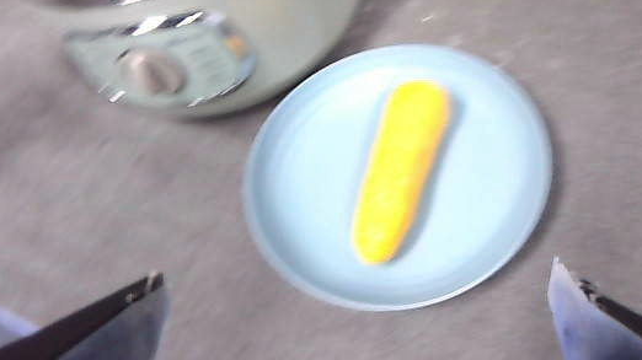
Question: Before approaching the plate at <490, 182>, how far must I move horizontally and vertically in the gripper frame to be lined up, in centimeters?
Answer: Go 8.3 centimeters right and 5.8 centimeters down.

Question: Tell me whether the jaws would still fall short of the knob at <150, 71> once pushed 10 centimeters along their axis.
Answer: yes

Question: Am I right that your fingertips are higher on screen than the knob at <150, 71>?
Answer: No.

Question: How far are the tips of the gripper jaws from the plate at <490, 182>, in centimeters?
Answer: My estimate: 24.2 centimeters.

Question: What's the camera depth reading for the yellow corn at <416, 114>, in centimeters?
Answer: It's 35.7 centimeters away.

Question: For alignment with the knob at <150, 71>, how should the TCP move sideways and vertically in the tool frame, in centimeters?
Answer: 14.1 centimeters left and 0.7 centimeters up.

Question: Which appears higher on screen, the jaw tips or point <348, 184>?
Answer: In the 2D image, point <348, 184> appears higher than the jaw tips.

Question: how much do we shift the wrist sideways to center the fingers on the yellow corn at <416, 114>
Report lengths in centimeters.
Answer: Maybe 3.4 centimeters right.

